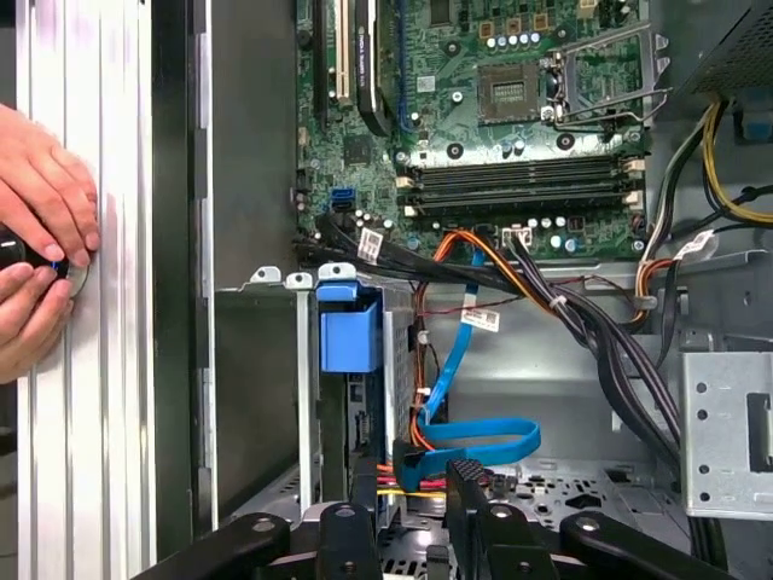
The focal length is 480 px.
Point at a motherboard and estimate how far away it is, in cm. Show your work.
Location: (489, 117)
Endpoints: (298, 130), (645, 130)
Apparent span = 645 - 298 = 347 px
True span ≈ 24.5 cm
Distance = focal length × true span / apparent span = 480 × 24.5 / 347 = 33.9 cm
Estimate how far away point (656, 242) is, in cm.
30.5
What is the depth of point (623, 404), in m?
0.219
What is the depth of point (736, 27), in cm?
21.6
